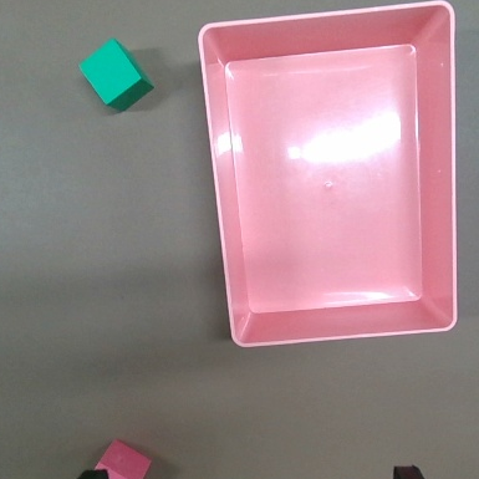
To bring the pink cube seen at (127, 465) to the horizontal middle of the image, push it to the right.
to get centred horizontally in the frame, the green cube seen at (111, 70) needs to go right.
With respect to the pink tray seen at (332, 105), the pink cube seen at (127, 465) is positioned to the left in the frame.
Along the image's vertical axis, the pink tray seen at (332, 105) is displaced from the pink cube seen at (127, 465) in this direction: up.
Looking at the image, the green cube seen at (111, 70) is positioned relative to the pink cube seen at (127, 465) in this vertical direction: up.
